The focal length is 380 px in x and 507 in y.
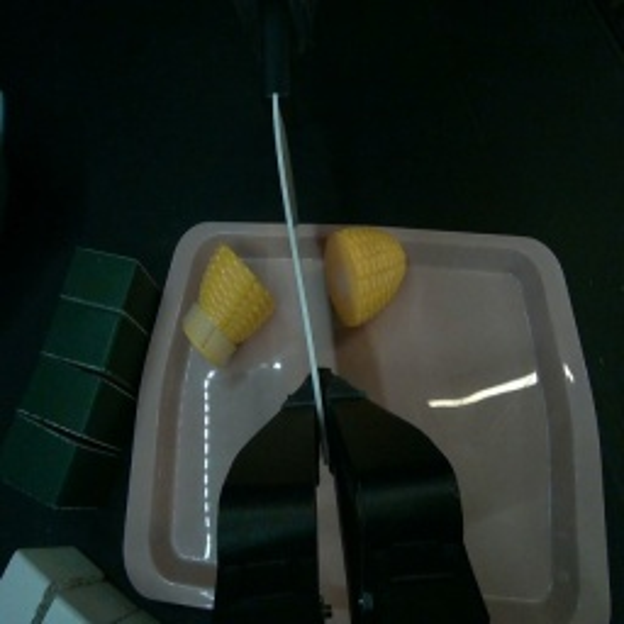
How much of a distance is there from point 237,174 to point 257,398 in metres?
0.114

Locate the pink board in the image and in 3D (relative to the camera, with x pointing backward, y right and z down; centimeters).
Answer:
(503, 478), at (-18.7, 9.4, 6.1)

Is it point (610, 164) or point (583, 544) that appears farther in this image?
point (610, 164)

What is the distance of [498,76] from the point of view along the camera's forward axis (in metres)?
0.259

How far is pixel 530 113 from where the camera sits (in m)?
0.249

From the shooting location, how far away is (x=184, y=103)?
0.890ft

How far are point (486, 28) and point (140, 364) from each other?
288 mm

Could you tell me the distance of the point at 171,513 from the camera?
0.630 feet

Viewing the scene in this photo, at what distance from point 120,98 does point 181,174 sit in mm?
75

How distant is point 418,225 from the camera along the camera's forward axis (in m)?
0.231

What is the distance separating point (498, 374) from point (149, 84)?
0.909ft

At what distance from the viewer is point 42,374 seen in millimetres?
183

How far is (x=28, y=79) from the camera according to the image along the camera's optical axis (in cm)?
28.9

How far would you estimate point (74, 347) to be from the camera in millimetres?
187

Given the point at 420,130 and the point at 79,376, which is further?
the point at 420,130

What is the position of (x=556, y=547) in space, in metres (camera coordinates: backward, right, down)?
(-0.177, 0.114, 0.081)

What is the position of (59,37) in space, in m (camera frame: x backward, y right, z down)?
(-0.299, -0.200, -0.165)

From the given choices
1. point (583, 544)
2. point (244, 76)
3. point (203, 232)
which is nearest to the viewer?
point (583, 544)
